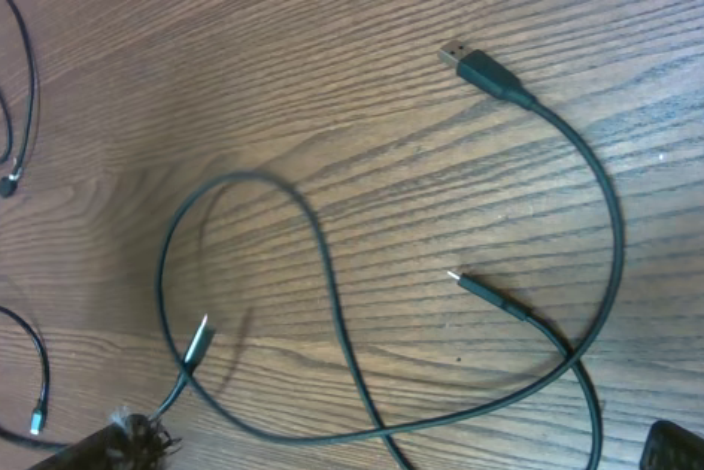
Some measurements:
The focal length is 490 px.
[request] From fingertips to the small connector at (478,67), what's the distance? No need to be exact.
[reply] 18 centimetres
